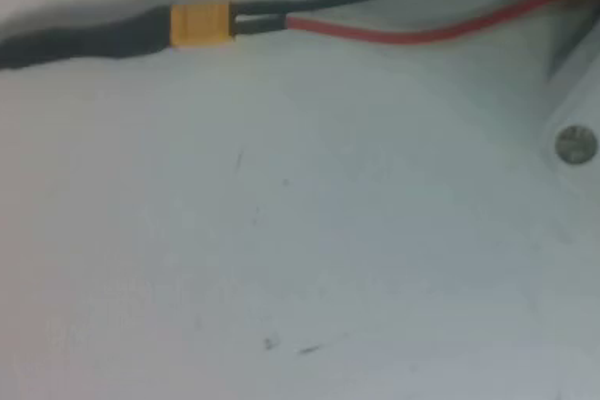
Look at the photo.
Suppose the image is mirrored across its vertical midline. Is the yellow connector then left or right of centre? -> right
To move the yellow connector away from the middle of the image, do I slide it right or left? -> left
